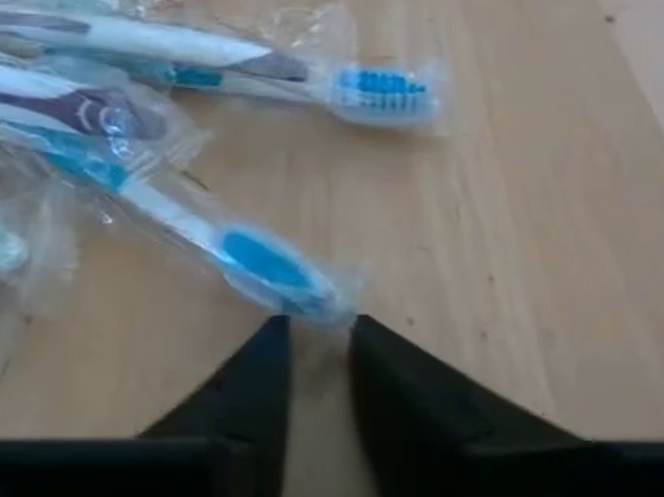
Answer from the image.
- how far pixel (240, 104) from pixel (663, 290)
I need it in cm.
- 11 cm or so.
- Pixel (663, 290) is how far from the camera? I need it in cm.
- Pixel (663, 290) sits about 12 cm away.
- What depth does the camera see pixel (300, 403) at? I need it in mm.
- That's 102 mm.
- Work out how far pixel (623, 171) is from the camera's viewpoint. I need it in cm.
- I'd estimate 14 cm.
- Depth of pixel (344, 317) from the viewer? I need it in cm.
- Around 11 cm.
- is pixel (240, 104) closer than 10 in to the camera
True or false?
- True.
